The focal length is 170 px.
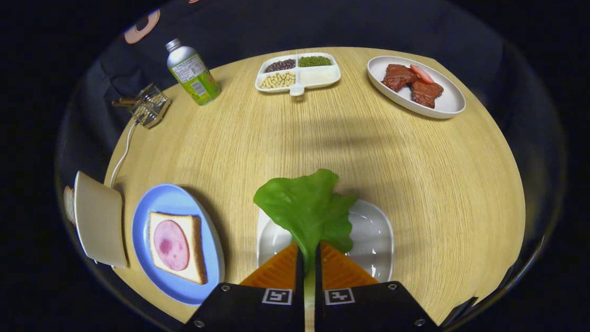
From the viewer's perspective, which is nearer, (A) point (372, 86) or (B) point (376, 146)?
(B) point (376, 146)

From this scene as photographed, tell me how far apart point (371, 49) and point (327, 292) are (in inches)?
23.20

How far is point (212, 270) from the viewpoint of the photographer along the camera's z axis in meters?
0.162

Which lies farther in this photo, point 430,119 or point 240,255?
point 430,119

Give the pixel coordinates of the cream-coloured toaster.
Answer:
(100, 225)

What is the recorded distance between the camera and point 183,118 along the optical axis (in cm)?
33.4

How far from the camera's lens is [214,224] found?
8.01 inches

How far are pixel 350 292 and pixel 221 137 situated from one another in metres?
0.291

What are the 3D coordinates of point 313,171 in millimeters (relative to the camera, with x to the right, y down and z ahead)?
(23, 7, 214)

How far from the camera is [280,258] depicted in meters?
0.107

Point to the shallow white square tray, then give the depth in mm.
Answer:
(377, 236), 152 mm

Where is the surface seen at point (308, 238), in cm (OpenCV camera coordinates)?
(1.0, 6.5, 12.5)

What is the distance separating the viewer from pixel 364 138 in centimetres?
22.0

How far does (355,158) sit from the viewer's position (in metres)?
0.210

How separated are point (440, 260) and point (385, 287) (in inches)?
6.27

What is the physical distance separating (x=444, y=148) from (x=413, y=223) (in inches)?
5.55

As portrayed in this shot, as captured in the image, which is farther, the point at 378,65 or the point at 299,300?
the point at 378,65

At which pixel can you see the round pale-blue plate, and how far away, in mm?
[169,204], 214 mm

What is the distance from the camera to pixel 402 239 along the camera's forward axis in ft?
0.497

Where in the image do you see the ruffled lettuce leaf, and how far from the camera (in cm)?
(308, 209), 14.0 cm

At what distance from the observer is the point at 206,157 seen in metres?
0.261

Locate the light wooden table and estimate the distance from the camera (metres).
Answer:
(310, 129), 0.244 metres
